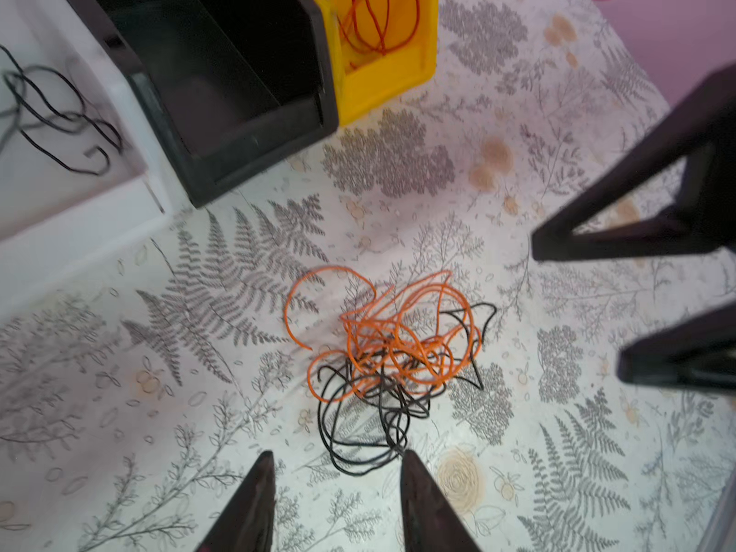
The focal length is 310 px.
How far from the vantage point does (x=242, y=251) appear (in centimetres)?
21.0

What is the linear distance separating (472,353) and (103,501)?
0.249 m

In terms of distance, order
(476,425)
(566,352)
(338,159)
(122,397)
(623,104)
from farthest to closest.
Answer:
(623,104) > (566,352) > (338,159) > (476,425) > (122,397)

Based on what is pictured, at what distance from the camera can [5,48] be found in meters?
0.183

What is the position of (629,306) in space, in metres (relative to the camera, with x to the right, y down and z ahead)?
(0.268, 0.030, 0.345)

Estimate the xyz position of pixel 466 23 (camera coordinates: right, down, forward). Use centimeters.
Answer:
(11.4, -27.9, 39.0)

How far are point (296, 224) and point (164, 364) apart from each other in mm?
123

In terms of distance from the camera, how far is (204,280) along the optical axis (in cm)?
19.5

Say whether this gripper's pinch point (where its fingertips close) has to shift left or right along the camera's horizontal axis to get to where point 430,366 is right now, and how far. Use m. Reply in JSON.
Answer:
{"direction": "right", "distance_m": 0.051}

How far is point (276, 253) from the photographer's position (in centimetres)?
21.9

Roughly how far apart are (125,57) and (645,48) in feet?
2.438

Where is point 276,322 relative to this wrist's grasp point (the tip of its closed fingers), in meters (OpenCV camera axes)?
(-0.054, -0.025, 0.113)

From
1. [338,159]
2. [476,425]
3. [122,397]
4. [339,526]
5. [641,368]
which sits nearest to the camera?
[641,368]

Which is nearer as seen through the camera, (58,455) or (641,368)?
(641,368)

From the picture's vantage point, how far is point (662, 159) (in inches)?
4.72

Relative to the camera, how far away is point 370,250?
0.249 metres

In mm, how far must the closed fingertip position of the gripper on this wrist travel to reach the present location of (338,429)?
117

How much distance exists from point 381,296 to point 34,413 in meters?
0.215

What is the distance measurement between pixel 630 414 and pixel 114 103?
1.437 feet

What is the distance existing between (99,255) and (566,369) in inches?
14.03

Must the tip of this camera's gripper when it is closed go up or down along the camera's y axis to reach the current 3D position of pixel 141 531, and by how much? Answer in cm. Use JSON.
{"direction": "down", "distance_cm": 7.1}

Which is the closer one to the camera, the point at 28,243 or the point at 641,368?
the point at 641,368

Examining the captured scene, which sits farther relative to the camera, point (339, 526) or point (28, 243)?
point (339, 526)

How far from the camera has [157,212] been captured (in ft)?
0.537

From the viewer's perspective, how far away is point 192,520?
0.157 m

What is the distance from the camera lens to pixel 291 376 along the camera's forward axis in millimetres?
199

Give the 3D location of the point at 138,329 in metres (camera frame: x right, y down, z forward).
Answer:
(-0.139, 0.030, 0.173)
